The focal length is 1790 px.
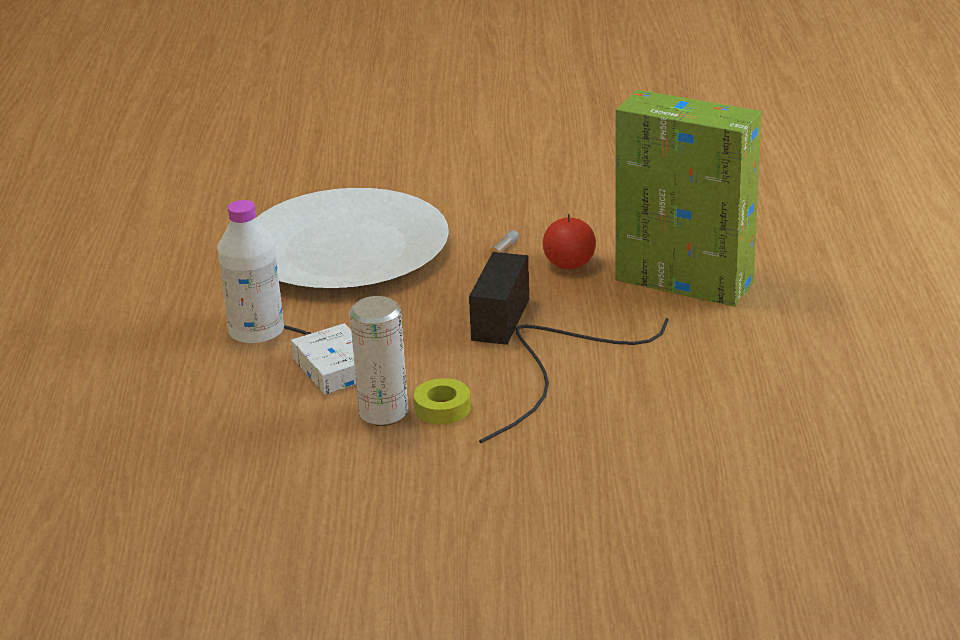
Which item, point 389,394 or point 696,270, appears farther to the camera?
point 696,270

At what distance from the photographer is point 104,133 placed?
2.558m

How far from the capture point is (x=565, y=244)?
84.07 inches

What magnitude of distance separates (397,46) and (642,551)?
1.293 meters

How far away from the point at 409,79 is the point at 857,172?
701 millimetres

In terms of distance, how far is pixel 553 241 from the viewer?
214.2cm

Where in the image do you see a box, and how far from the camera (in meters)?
(327, 357), 1.974 meters

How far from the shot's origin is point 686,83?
262.6cm

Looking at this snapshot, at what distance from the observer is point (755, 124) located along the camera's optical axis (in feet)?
6.563

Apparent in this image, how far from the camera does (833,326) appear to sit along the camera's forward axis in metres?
2.037

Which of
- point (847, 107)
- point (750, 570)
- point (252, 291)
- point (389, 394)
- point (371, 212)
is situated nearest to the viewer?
point (750, 570)

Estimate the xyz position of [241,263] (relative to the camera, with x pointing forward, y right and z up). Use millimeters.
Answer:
(2002, -267, 63)

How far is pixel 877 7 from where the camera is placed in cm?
284.7

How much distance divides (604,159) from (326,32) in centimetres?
64.0

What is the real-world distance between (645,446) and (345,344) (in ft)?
1.204

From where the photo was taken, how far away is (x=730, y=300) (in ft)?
6.823

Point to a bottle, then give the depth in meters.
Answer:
[249, 277], 2.011 meters

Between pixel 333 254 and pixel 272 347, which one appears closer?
pixel 272 347

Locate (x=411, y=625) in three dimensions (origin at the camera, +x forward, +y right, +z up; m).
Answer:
(1.628, -0.062, -0.278)
